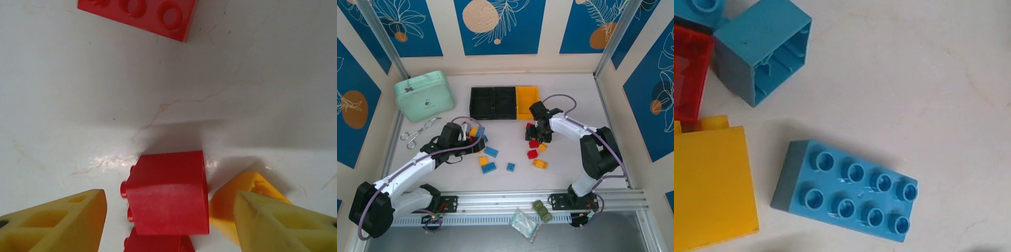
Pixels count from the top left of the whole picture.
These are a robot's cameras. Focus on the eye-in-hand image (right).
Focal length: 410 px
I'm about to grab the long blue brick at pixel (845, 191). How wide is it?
around 1.2 inches
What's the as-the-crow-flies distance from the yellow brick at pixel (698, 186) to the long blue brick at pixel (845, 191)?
around 2.6 inches
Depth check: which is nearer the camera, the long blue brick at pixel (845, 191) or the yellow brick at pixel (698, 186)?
the yellow brick
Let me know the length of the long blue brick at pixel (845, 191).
around 2.6 inches
